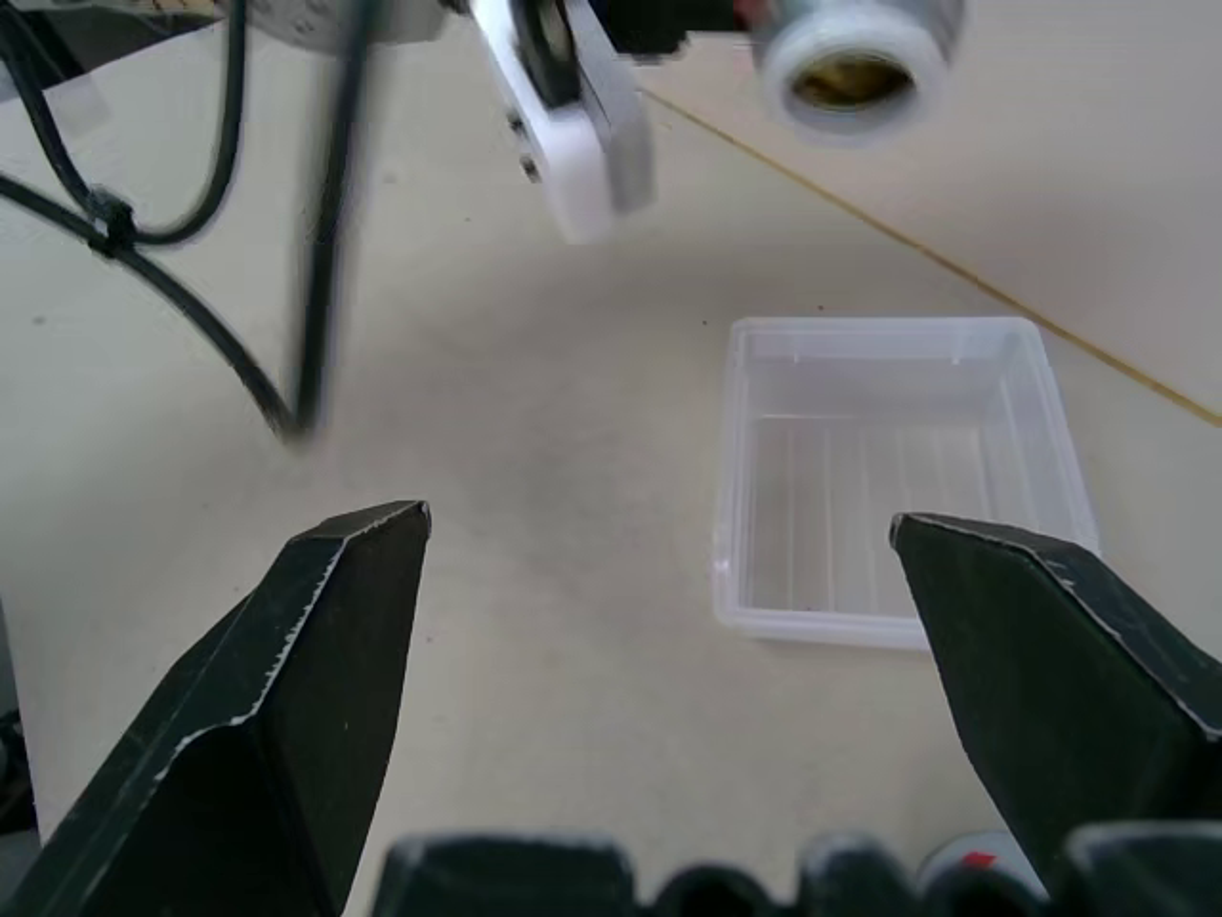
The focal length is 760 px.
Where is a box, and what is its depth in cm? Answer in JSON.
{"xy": [900, 478], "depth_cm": 25.8}
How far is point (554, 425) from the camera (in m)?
0.292
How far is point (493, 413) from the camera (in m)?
0.299
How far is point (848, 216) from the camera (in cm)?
34.1
